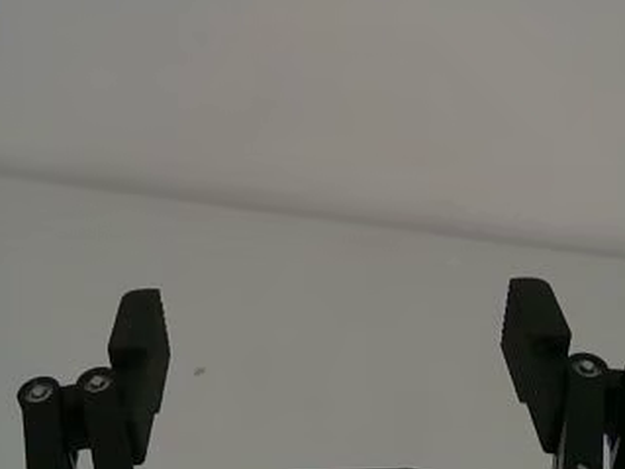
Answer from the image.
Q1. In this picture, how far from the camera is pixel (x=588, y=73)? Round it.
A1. Estimated at 43 cm.

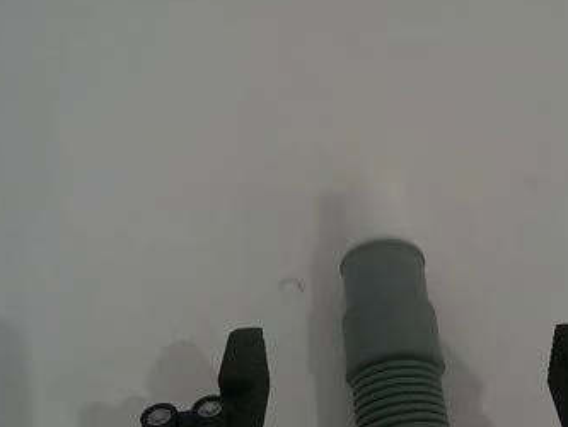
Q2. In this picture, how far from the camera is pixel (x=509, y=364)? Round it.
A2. Estimated at 21 cm.

